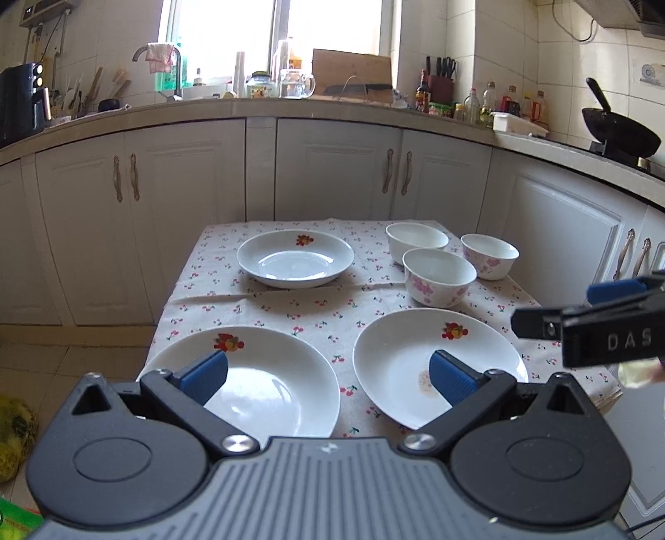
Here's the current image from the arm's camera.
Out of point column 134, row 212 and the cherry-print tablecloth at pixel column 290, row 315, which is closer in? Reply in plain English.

Should be the cherry-print tablecloth at pixel column 290, row 315.

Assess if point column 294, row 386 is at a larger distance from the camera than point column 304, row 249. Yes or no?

No

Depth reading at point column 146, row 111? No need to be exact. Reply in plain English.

It's roughly 64 centimeters from the lens.

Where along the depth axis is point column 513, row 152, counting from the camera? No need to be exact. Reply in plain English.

Estimated at 85 centimeters.

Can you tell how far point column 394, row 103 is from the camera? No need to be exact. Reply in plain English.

About 118 centimeters.

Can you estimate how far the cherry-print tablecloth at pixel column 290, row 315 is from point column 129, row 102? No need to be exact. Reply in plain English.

About 130 centimeters.

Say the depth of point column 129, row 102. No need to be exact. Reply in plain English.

The camera is 98 centimeters from point column 129, row 102.

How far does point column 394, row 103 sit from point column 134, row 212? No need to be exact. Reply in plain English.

Looks like 112 centimeters.

